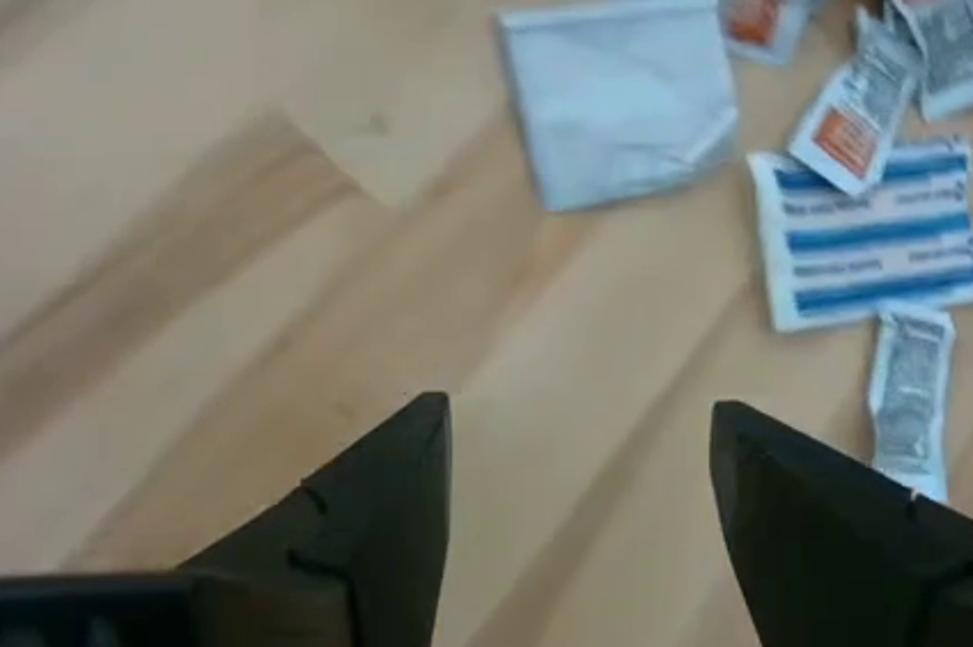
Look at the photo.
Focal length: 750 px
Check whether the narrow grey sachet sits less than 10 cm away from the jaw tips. no
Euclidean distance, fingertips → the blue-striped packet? 15.7 cm
